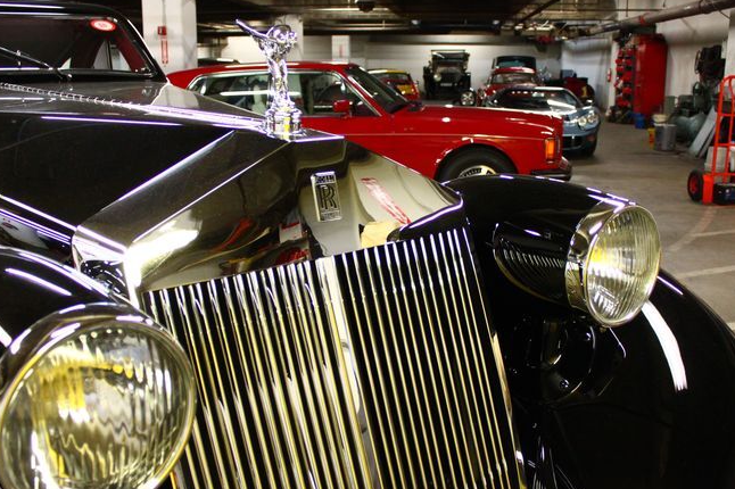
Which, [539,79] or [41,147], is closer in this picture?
[41,147]

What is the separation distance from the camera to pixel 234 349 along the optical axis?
1168 mm

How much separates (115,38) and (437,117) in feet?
15.3

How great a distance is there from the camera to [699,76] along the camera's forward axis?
16592 millimetres

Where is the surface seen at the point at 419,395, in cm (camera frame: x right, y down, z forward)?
(10, 28, 133)

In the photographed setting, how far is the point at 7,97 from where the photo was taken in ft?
6.97

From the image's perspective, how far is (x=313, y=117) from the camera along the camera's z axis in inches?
286

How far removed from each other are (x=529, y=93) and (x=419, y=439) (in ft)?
38.2

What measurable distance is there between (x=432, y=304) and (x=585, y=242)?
380mm

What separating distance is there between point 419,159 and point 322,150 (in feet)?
19.9

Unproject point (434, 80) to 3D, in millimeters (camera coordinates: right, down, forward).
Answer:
(2582, -6361, 28021)

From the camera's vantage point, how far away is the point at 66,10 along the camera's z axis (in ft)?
9.70

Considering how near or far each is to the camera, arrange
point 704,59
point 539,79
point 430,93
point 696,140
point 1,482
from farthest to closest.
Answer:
point 430,93
point 539,79
point 704,59
point 696,140
point 1,482

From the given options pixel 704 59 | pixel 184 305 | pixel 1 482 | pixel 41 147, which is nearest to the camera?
pixel 1 482

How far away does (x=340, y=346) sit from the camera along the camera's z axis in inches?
49.1

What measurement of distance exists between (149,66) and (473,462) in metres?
2.35

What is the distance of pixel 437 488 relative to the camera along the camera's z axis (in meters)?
1.35

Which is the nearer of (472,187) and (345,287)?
(345,287)

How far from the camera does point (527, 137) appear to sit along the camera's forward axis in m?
7.38

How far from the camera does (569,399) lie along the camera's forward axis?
160 cm

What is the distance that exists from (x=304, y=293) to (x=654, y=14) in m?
18.4

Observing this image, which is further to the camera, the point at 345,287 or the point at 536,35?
the point at 536,35

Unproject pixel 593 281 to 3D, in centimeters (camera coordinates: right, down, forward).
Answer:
(48, 8, 152)
